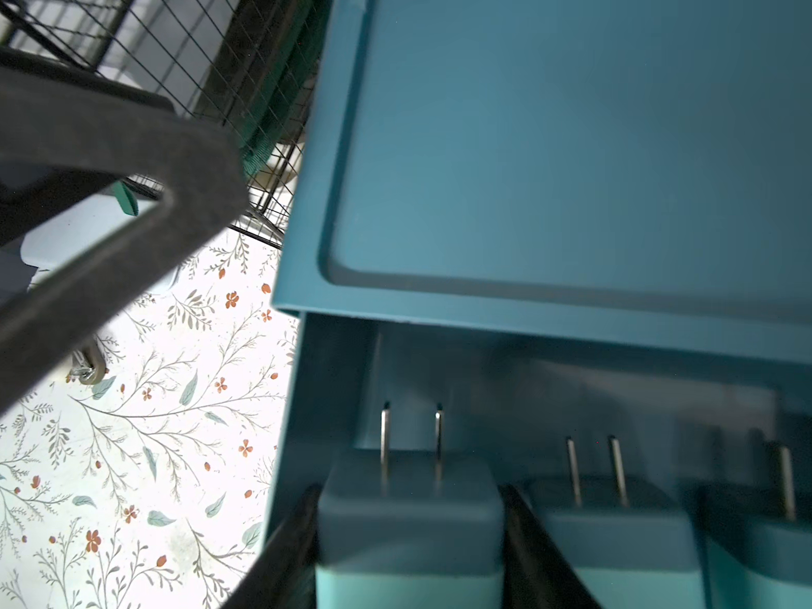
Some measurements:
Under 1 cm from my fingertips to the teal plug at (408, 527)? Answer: No
